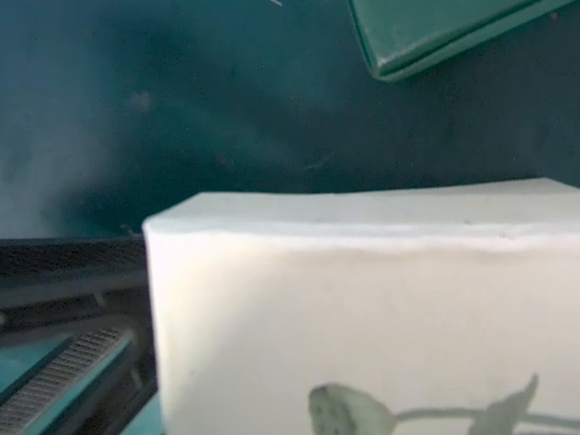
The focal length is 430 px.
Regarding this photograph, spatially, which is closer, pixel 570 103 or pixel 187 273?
pixel 187 273

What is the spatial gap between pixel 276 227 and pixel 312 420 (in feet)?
0.103

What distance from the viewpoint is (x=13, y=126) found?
16.2 cm

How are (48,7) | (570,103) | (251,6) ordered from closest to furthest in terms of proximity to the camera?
(570,103)
(251,6)
(48,7)

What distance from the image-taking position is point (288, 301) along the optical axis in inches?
2.90

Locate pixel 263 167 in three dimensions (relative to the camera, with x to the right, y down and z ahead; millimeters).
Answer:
(-7, -14, 135)

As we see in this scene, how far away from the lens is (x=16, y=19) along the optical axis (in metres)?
0.154

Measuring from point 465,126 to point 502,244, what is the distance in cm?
5.8

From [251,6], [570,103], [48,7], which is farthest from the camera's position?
[48,7]

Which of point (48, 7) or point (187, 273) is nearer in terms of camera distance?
point (187, 273)

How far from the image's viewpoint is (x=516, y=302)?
0.065m

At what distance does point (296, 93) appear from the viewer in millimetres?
128

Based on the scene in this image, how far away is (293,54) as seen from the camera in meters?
0.126

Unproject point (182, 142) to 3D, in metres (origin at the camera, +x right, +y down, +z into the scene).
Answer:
(-0.031, -0.022, 0.143)

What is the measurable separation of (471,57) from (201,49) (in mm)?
79

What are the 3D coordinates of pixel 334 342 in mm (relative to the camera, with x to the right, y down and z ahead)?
(8, 19, 73)

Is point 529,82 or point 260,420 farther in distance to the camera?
point 529,82

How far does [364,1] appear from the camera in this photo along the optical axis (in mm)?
83

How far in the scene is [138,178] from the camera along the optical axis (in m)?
0.151

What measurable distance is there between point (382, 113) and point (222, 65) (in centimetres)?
5.0

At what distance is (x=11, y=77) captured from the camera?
0.521 feet

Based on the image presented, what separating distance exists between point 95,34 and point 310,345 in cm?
11.8
